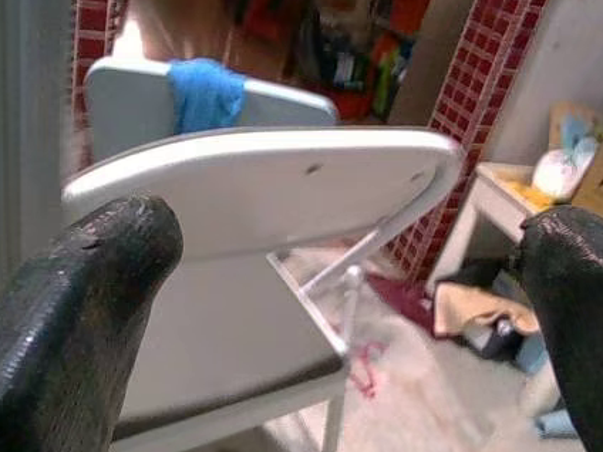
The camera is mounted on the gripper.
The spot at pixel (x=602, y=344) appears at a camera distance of 0.08m.
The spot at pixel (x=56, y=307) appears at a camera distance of 0.07m.
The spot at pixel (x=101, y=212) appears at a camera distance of 0.09m.
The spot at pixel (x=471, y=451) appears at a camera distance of 1.23m.
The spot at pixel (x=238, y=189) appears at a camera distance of 0.42m.
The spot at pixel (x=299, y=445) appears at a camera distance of 0.97m.
